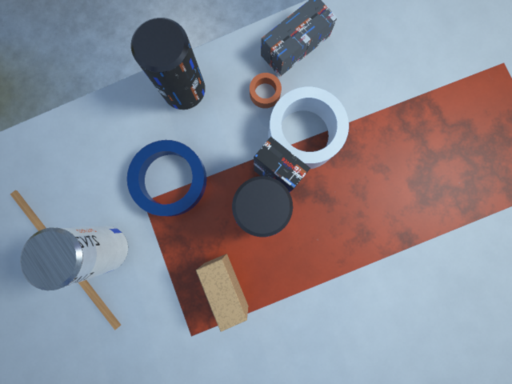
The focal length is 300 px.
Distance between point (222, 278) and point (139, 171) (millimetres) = 190 mm
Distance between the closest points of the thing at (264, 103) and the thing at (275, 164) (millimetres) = 72 mm
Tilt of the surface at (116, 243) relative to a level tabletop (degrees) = 90 degrees
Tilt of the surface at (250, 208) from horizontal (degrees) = 0 degrees
